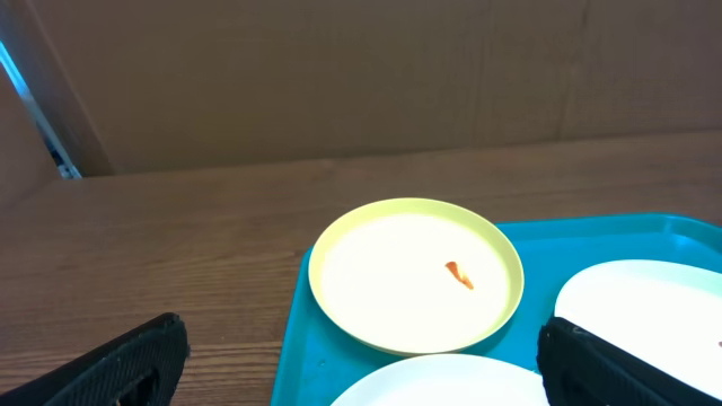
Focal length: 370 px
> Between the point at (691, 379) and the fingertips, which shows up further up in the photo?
The fingertips are further up in the photo.
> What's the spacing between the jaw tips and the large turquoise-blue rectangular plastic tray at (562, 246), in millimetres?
342 millimetres, roughly.
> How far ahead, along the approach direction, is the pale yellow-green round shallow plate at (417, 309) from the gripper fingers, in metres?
0.166 metres in the pointing direction.
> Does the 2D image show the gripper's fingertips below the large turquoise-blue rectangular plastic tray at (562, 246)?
Yes.
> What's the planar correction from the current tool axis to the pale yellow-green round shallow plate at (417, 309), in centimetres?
The sideways and vertical offset from the gripper's axis to the pale yellow-green round shallow plate at (417, 309) is 4.7 centimetres to the right and 14.2 centimetres down.
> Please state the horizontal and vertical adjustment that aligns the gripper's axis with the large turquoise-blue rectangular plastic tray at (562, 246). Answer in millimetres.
Go 203 millimetres to the right and 129 millimetres down.
